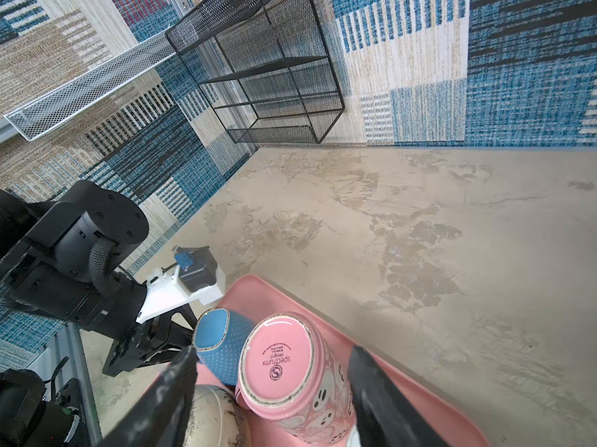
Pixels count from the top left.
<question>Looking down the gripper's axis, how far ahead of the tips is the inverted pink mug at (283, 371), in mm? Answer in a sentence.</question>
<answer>To be level with the inverted pink mug at (283, 371), the gripper must still advance 78 mm.</answer>
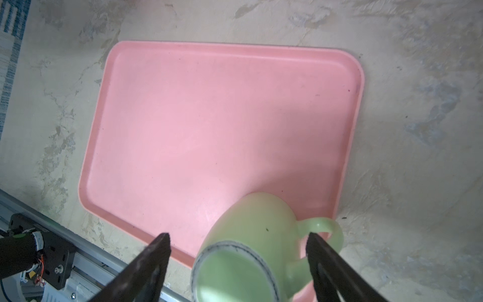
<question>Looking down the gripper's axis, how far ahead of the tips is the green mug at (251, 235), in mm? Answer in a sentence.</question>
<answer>To be level with the green mug at (251, 235), the gripper must still advance 11 mm.</answer>
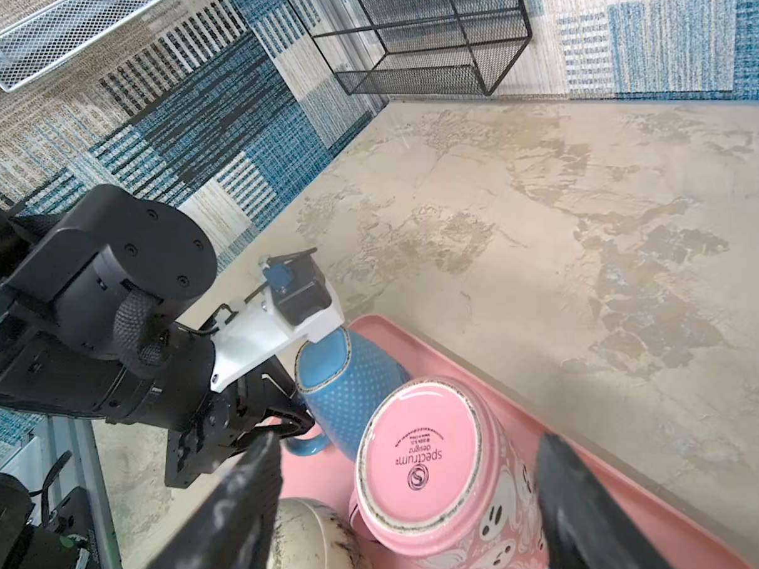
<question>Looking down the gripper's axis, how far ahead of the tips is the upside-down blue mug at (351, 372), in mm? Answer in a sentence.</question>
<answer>To be level with the upside-down blue mug at (351, 372), the gripper must still advance 166 mm.</answer>
